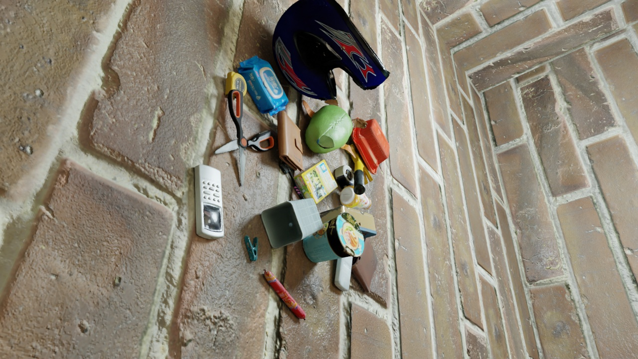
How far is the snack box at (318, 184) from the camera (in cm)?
122.3
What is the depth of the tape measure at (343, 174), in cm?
135.6
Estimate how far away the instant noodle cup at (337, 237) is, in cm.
110.1
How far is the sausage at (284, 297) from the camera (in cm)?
98.3
